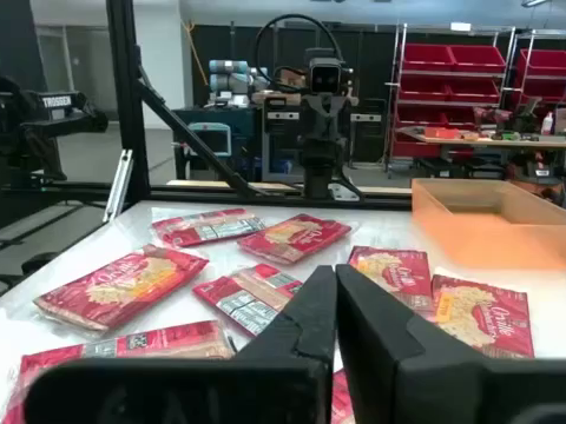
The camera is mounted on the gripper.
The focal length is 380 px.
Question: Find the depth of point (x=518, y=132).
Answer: 3.15 metres

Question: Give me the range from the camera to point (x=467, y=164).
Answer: 2.90 metres

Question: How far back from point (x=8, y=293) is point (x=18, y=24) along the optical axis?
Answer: 2.41 metres

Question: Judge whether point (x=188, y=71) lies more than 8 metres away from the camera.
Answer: no

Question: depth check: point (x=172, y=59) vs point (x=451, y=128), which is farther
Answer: point (x=172, y=59)

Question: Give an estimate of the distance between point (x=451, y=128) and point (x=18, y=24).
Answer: 3.58 metres

